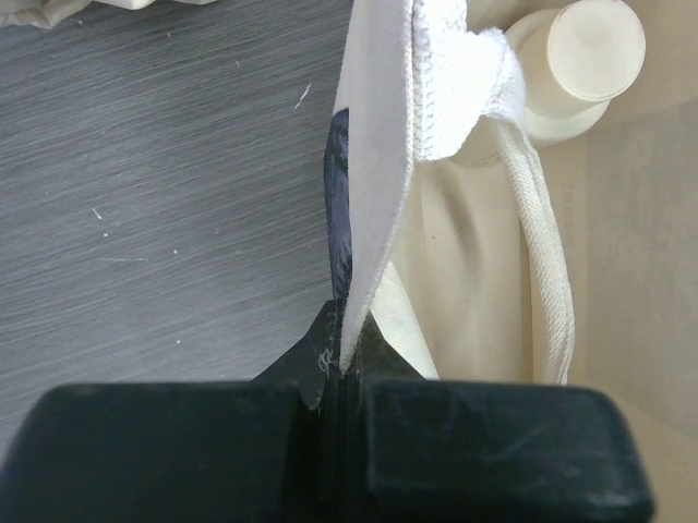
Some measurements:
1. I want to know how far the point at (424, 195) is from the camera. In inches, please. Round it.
13 inches.
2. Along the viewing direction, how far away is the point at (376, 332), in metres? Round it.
0.11 metres.
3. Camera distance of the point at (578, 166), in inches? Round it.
12 inches.
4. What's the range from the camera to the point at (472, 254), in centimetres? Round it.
34 centimetres.
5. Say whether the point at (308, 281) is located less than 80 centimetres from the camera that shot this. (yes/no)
Yes.
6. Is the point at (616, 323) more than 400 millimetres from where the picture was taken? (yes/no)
No.
